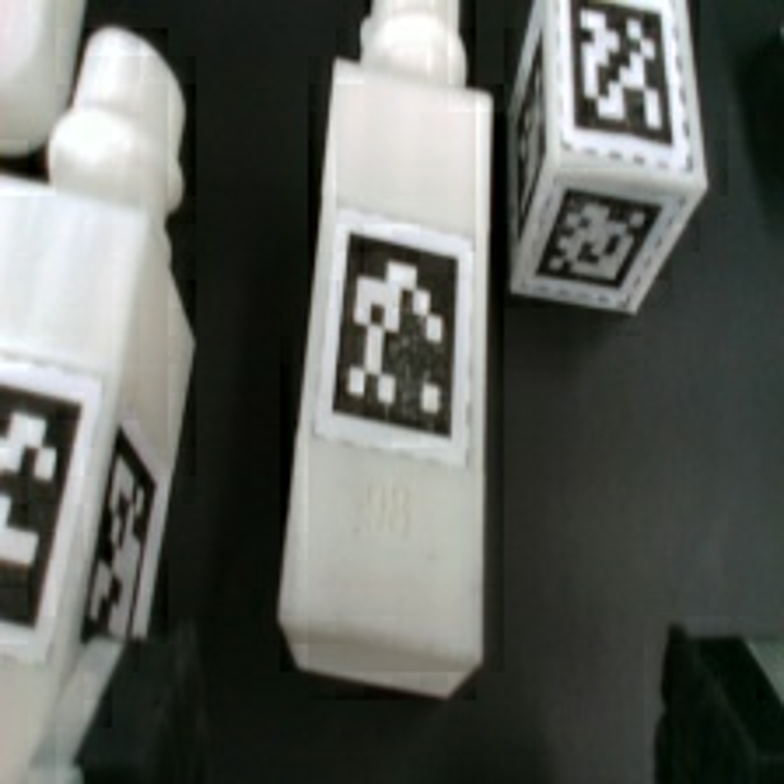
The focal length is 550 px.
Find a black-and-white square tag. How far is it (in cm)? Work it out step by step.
Position in the image: (397, 341)
Edge pixels: (326, 329), (465, 344)
Size in pixels = √((465 − 326)² + (344 − 329)²) = 140 px
Actual size ≈ 2.4 cm
Distance = focal length × actual size / size in pixels = 550 × 2.4 / 140 = 9.4 cm
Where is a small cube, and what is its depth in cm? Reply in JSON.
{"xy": [607, 159], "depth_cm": 10.7}
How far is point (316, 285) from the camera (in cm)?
9.6
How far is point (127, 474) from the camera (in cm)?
9.4
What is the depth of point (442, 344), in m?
0.095
